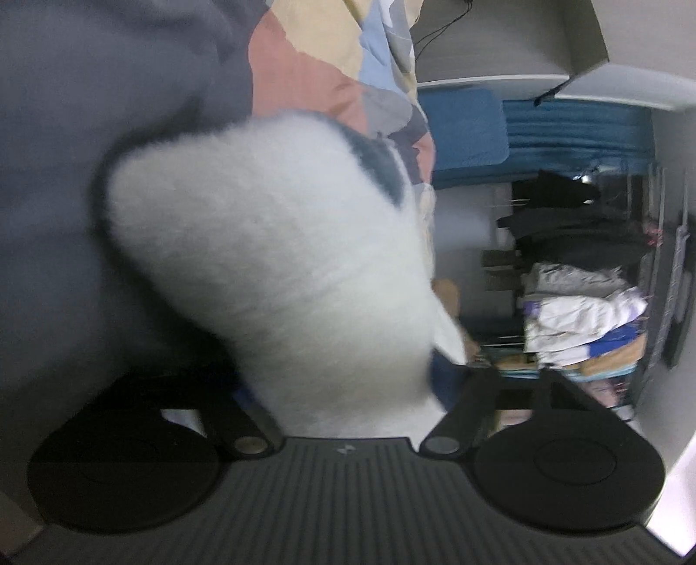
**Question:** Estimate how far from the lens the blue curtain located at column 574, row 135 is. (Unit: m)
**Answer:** 1.547 metres

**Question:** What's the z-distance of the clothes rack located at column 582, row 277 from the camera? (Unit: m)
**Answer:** 1.369 metres

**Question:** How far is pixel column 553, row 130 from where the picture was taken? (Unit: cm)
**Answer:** 158.8 centimetres

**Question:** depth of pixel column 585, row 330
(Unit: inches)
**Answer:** 44.3 inches

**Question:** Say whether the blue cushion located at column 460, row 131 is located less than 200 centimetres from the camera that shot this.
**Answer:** yes

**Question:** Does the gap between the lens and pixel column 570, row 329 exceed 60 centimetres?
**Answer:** yes

